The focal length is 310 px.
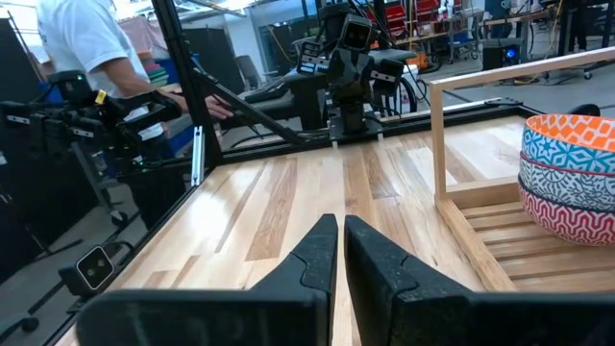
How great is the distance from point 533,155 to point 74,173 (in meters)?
3.68

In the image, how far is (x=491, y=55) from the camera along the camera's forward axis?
4.79 metres

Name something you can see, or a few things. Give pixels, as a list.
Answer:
- person (86, 38)

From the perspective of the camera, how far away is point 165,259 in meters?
0.44

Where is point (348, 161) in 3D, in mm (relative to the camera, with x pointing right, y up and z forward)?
(71, 30, 655)

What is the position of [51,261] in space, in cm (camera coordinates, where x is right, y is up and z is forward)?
(-198.2, -64.4, 231.8)

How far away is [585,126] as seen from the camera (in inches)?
12.83

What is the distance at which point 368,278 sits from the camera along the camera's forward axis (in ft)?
0.24

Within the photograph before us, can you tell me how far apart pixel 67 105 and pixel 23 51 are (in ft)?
8.08

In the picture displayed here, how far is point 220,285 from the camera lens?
366 millimetres

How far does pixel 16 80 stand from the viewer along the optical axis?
224.1 centimetres

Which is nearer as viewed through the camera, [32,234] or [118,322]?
[118,322]

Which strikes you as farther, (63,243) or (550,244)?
(63,243)

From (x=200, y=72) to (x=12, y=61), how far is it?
2512 mm

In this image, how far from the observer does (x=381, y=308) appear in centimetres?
6.6

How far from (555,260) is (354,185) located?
30.4 cm

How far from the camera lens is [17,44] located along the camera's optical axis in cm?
230.5

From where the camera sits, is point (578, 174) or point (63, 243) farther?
point (63, 243)
